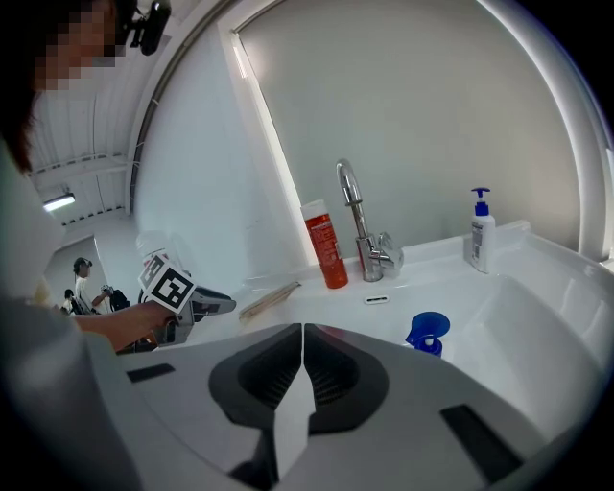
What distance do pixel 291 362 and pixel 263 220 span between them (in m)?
0.454

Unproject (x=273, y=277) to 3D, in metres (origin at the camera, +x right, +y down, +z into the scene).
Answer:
(-0.118, 0.105, 0.508)

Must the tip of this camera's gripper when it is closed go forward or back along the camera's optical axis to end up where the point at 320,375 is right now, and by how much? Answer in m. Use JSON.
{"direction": "back", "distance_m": 0.027}

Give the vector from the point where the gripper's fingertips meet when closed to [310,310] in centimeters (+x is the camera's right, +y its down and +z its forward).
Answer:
(1.6, 10.9, 25.6)

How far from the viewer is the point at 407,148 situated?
359mm

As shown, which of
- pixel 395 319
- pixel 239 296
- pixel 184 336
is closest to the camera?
pixel 184 336

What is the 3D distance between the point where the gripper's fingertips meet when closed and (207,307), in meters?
0.245

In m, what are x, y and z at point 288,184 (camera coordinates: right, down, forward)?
(-0.075, -0.258, 0.553)

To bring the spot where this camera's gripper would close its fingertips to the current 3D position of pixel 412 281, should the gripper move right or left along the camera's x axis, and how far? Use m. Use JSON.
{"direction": "right", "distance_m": 0.231}

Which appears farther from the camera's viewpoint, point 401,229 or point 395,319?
point 401,229

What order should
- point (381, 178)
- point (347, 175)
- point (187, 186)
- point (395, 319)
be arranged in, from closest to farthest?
point (347, 175)
point (395, 319)
point (381, 178)
point (187, 186)

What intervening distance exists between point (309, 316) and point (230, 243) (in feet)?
1.480

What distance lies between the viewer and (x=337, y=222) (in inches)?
20.83

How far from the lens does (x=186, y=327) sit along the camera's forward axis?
0.206 m

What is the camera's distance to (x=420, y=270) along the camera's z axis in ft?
0.924

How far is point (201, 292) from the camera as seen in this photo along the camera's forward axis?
263 millimetres

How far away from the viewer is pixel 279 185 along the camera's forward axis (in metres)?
0.516

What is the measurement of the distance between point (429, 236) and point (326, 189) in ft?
1.311

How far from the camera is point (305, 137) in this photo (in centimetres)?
47.5

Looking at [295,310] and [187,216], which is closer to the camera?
[295,310]

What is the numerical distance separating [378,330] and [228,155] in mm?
730

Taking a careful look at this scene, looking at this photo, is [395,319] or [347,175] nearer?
[347,175]

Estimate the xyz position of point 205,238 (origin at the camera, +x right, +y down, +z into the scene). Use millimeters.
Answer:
(-510, -52, 645)

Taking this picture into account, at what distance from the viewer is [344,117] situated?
1.309ft

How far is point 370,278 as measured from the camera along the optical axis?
12.68 inches

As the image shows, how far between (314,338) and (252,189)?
494 mm

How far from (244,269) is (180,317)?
40.0 cm
